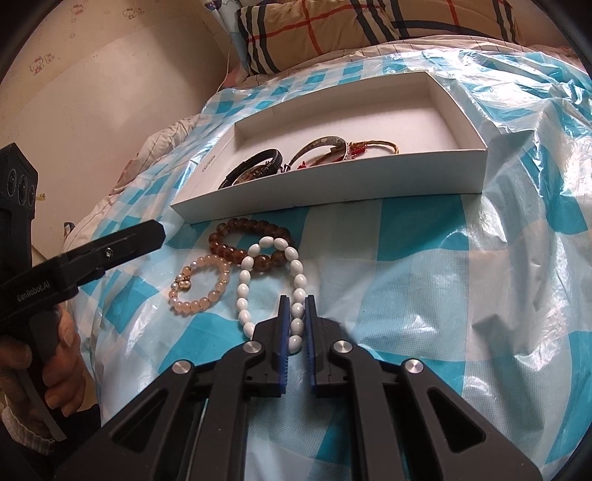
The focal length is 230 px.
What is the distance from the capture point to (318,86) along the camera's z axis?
46.4cm

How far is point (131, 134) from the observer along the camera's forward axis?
0.657 meters

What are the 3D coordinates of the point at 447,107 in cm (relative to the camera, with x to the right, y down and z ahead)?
(13.9, -13.1, 14.7)

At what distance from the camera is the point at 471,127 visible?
0.103 meters

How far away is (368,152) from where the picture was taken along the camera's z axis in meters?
0.183

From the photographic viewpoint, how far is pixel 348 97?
24.0 centimetres

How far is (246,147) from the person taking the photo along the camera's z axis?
31.0 cm

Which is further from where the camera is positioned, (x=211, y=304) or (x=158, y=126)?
(x=158, y=126)

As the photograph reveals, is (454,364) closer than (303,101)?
Yes

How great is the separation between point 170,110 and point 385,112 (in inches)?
39.49

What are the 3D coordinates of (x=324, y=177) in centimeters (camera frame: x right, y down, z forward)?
(1.8, -4.7, 14.6)

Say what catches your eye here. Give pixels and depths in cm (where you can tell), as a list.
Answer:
- white box (370, 178): 13.6 cm
- white bead bracelet (244, 285)
- pink bead bracelet (218, 292)
- brown bead bracelet (237, 237)

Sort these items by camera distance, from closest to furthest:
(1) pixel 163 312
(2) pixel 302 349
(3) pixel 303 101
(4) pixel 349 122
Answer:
(2) pixel 302 349 → (1) pixel 163 312 → (4) pixel 349 122 → (3) pixel 303 101

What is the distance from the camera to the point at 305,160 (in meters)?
0.216

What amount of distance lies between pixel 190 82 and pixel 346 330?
125.3 cm

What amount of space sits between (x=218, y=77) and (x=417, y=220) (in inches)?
52.38

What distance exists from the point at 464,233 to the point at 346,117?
0.205 metres

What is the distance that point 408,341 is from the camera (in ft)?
0.279
